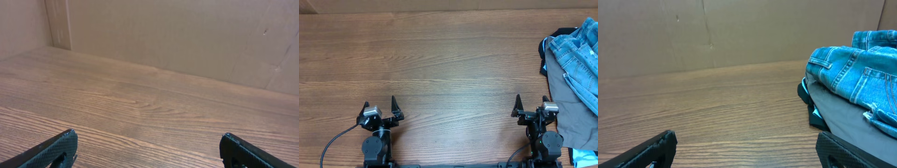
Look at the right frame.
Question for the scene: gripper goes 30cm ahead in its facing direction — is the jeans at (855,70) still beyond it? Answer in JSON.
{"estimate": false}
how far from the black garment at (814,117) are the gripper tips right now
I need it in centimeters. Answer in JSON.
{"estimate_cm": 27.0}
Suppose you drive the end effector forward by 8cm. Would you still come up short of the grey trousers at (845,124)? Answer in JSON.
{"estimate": true}
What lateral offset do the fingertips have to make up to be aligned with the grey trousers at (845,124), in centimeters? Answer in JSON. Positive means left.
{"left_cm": -17.7}
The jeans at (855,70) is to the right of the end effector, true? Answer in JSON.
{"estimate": true}
